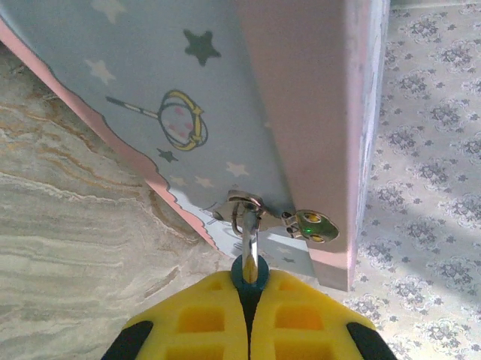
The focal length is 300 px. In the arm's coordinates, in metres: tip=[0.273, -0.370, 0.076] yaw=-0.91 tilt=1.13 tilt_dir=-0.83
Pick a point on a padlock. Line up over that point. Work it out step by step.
Padlock: pixel (249, 271)
Where the gripper would land: (116, 245)
Gap right in the picture ≈ -0.006 m (measured in the arm's xy plane; from this camera angle, the point appears right of the landing spot)
Gap up in the picture ≈ 0.014 m (measured in the arm's xy plane; from this camera angle, the point appears below the landing spot)
Picture right, in the arm's axes = (cos(yaw), sin(yaw)) = (cos(-0.91), sin(-0.91)) = (0.614, -0.790)
Picture up, in the arm's axes = (-sin(yaw), cos(yaw)) = (0.790, 0.614)
Move = gap right * picture right + gap up * picture up = -0.006 * (0.614, -0.790) + 0.014 * (0.790, 0.614) = (0.007, 0.013) m
Target = tip + move = (0.273, -0.370) + (0.007, 0.013) = (0.280, -0.357) m
Length of the move = sqrt(0.007^2 + 0.013^2) = 0.015 m
Already lined up (within 0.02 m)? 0.015 < 0.02, so yes
